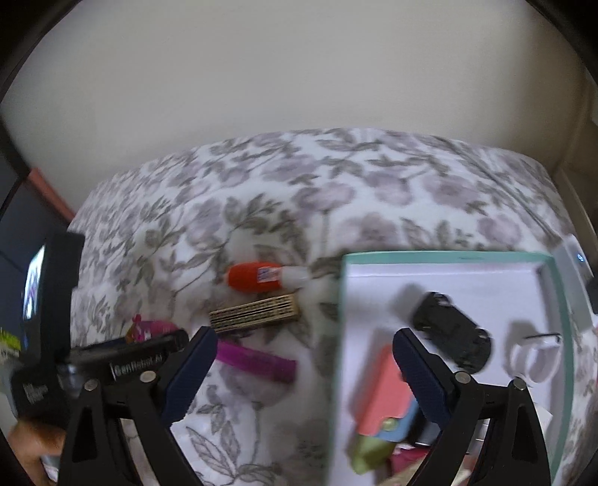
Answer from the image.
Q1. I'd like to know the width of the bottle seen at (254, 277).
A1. 2.6cm

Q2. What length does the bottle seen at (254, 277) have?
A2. 7.5cm

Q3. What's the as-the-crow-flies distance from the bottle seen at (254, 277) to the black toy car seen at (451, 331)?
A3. 16.4cm

